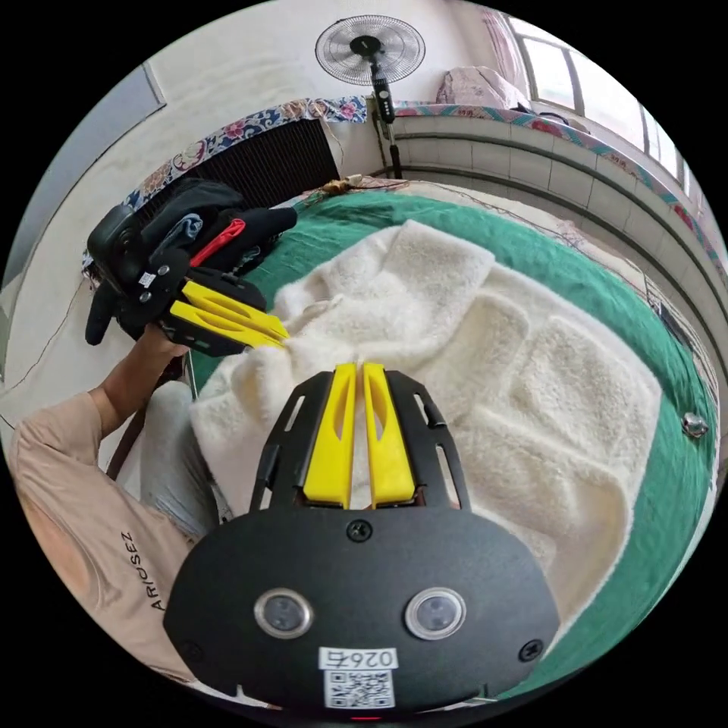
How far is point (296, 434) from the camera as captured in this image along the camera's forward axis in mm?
76

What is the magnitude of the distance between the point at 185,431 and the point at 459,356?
446 millimetres

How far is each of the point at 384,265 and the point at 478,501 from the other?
0.35 metres

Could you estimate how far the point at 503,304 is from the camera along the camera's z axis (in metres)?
0.25

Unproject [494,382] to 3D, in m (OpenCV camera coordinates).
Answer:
(0.145, 0.017, 0.213)

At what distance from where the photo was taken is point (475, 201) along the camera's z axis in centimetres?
46.4

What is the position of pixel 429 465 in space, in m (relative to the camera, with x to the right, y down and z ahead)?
(0.022, 0.033, 0.066)

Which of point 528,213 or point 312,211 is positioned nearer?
point 528,213

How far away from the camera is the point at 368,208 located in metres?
0.51

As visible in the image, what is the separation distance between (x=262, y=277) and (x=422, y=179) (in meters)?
1.26

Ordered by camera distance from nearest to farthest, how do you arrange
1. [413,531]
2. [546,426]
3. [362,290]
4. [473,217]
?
[413,531], [546,426], [362,290], [473,217]

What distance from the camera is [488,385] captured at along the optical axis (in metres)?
0.21

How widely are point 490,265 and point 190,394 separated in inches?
22.15

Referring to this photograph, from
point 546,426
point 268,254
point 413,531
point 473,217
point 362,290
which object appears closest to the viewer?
point 413,531

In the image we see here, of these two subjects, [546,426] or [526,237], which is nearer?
[546,426]

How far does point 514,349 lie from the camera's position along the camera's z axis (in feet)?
0.74

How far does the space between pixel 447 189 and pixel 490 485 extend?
80.4 centimetres

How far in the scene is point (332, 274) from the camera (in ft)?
1.13

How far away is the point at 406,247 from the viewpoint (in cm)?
32.1

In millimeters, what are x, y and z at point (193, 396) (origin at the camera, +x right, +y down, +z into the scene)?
(-325, 56, 324)

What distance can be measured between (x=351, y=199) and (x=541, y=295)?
2.112 feet

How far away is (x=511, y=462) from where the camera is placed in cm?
17.0

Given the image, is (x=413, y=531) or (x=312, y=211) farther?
(x=312, y=211)
